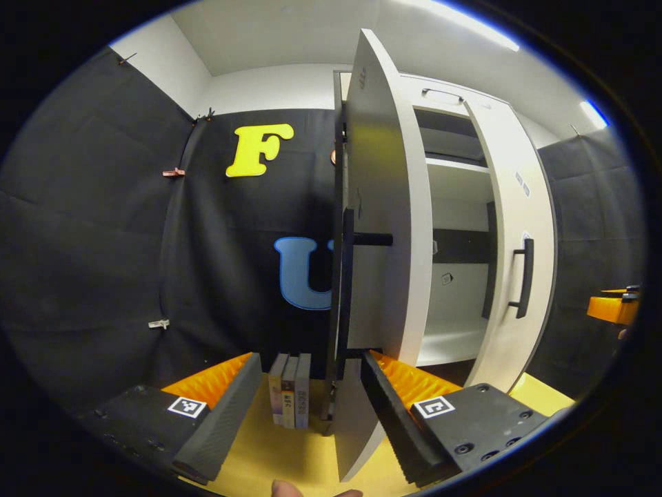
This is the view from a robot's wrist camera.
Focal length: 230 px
From where the camera stands, is the point at (228, 306) or the point at (147, 297) closer? the point at (147, 297)
The point at (189, 327) vs the point at (307, 143): is the first one nearer the camera? Reply YES or NO. YES
how far is the point at (174, 148) from the point at (307, 143) in real life 24.1 inches
Estimate the real-world distance between the point at (189, 327) and the point at (263, 201). 27.4 inches
Report the depth value at the point at (174, 148). 27.5 inches
From the camera, how far is the point at (263, 201)? 33.6 inches
Estimate how far the point at (319, 222) lies from the point at (147, 297) in the physical scene. 30.1 inches
Estimate depth: the point at (319, 222). 33.9 inches
